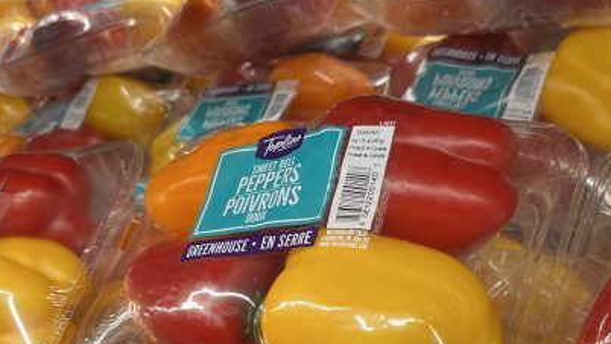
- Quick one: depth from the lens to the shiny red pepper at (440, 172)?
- Depth: 56.5 cm.
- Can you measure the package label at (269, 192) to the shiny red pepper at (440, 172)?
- Roughly 7.2 cm.
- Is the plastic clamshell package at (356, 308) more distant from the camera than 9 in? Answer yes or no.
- Yes
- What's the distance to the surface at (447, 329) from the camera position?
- It's roughly 52.7 cm from the lens.
